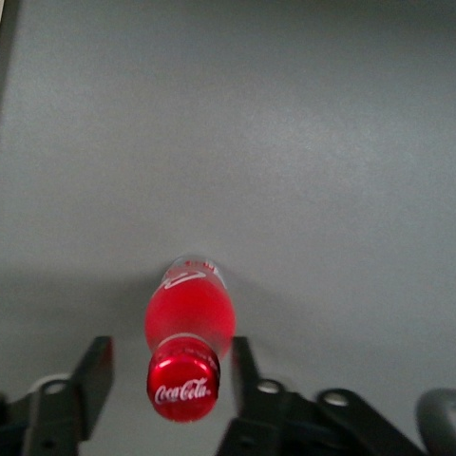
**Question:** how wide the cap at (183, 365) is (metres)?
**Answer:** 0.03 m or so.

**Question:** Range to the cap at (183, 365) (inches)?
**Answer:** It's roughly 5 in from the lens.

